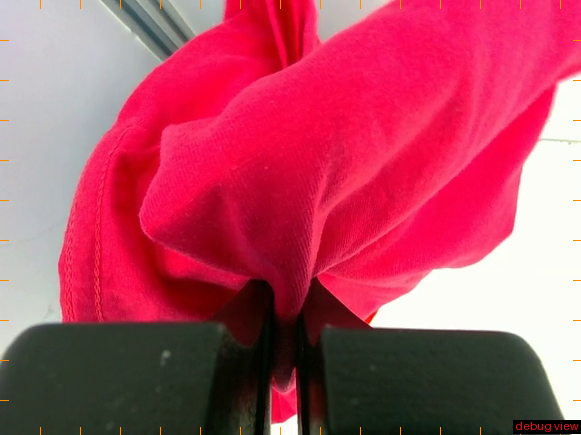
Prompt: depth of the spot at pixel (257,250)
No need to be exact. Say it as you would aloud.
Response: Ninety-five millimetres

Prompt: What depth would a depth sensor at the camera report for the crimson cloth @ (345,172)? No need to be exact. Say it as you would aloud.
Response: Ninety-nine millimetres

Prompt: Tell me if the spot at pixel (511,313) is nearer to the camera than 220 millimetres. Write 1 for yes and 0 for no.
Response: 0

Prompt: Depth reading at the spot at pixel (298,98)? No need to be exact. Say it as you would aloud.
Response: Ninety-one millimetres

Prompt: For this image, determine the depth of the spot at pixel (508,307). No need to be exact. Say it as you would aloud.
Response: Three hundred sixty-six millimetres

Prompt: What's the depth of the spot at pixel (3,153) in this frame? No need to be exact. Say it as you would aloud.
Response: Two hundred sixteen millimetres

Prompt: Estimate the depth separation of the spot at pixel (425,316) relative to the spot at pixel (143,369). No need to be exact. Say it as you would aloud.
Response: Three hundred fifty-four millimetres

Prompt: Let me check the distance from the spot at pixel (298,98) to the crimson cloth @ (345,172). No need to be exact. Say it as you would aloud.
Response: Twenty-four millimetres

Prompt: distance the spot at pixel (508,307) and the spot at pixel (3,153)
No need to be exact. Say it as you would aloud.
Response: Four hundred forty-nine millimetres

